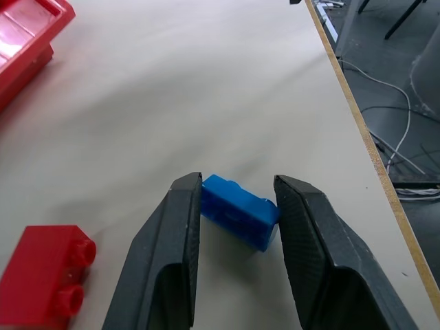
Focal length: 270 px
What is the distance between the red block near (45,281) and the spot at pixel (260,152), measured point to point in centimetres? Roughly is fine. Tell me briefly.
About 10 centimetres apart.
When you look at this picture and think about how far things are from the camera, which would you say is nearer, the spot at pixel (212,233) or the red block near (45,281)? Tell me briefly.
The red block near (45,281).
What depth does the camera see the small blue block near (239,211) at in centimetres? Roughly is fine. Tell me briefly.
The small blue block near (239,211) sits about 10 centimetres away.
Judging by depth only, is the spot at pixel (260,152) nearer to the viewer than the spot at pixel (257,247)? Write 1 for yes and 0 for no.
0
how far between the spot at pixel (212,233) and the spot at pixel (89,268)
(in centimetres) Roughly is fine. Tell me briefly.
Looks like 5 centimetres.
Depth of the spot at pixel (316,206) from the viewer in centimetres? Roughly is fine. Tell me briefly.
Depth: 7 centimetres.
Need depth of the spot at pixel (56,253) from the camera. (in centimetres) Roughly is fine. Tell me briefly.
9 centimetres, roughly.
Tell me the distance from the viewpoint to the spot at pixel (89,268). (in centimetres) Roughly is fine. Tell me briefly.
Its depth is about 10 centimetres.
